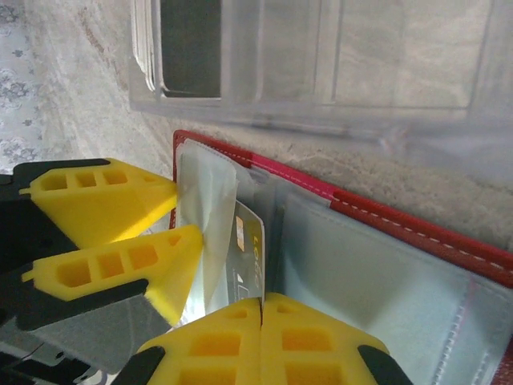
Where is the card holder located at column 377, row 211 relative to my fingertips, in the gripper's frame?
32 millimetres right, 31 millimetres up, 6 millimetres forward
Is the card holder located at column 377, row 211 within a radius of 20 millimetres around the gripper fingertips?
No
